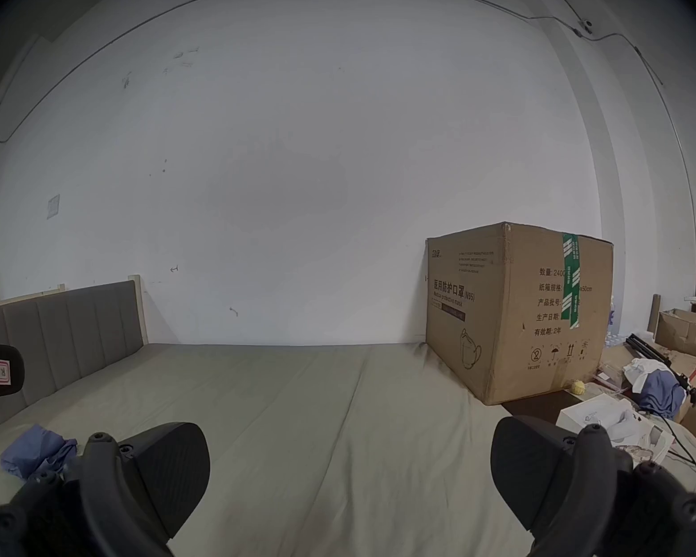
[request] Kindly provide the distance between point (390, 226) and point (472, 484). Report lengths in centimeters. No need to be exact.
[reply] Around 102cm.
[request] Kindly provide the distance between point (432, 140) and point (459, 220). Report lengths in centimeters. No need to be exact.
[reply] Around 42cm.
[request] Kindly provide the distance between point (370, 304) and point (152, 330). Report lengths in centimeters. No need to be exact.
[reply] Around 120cm.
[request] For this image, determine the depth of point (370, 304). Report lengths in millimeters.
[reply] About 1155mm.
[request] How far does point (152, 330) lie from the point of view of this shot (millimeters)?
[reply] I'd say 1115mm.
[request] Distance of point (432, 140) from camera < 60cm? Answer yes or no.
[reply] No
